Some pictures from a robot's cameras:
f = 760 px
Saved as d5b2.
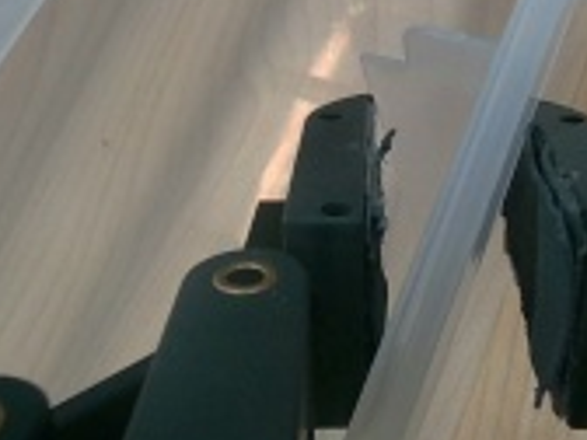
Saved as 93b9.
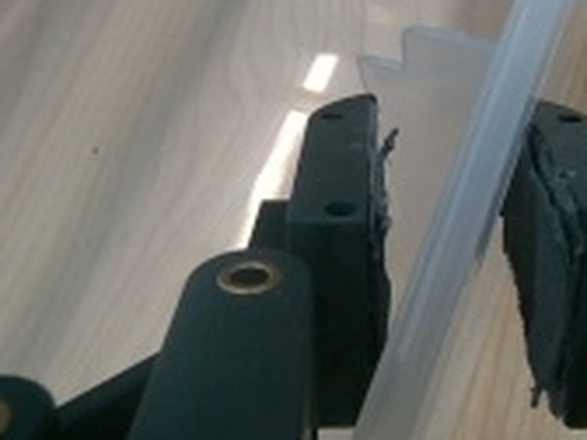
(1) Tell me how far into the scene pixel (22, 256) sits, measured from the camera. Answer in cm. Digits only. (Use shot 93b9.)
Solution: 20.7
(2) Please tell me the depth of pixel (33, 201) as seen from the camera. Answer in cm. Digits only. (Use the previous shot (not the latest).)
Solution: 21.4
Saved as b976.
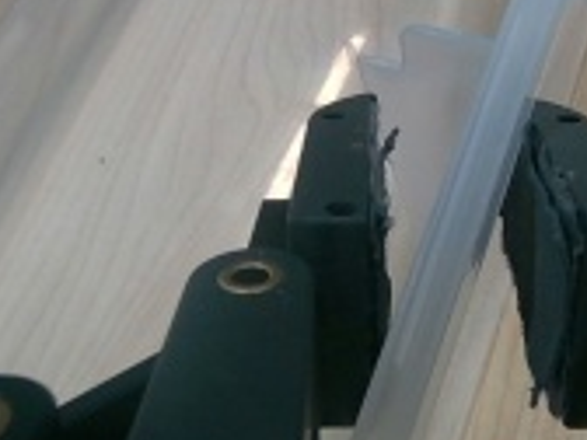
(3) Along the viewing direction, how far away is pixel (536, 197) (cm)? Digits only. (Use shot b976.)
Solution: 8.8
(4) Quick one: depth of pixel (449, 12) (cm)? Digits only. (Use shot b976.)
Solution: 20.9
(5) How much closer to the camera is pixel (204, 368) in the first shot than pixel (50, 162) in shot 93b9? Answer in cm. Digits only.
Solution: 15.1
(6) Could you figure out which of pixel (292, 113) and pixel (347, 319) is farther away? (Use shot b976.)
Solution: pixel (292, 113)
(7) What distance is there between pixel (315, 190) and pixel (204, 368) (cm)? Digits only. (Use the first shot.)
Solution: 2.8
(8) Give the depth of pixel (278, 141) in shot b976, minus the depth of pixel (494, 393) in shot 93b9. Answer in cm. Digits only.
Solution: 4.0
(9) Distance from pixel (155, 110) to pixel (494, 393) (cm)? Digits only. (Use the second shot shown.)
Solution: 11.9
